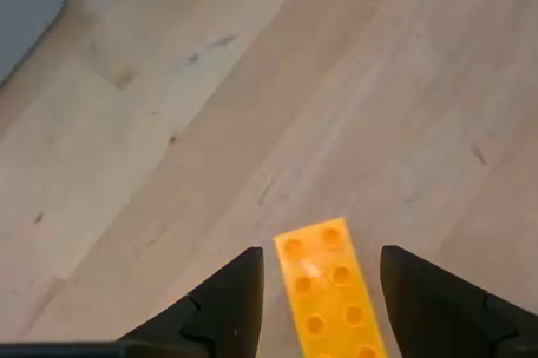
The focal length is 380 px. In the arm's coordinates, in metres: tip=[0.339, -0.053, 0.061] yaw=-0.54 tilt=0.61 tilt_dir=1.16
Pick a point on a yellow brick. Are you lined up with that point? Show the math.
Yellow brick: pixel (330, 303)
Going straight down, the gripper lands at: (319, 268)
Gap right in the image ≈ 0.005 m
Gap up in the image ≈ -0.014 m
Image right, in the arm's axes = (cos(yaw), sin(yaw)) = (cos(-0.54), sin(-0.54)) = (0.858, -0.514)
Image up, in the arm's axes = (-sin(yaw), cos(yaw)) = (0.514, 0.858)
Move = gap right × image right + gap up × image up = 0.005 × (0.858, -0.514) + (-0.014) × (0.514, 0.858) = (-0.003, -0.015) m
New position = tip + move = (0.339, -0.053) + (-0.003, -0.015) = (0.336, -0.068) m
Distance to move = √((-0.003)² + (-0.015)²) = 0.015 m
Lined up (within 0.02 m)? 0.015 < 0.02, so yes
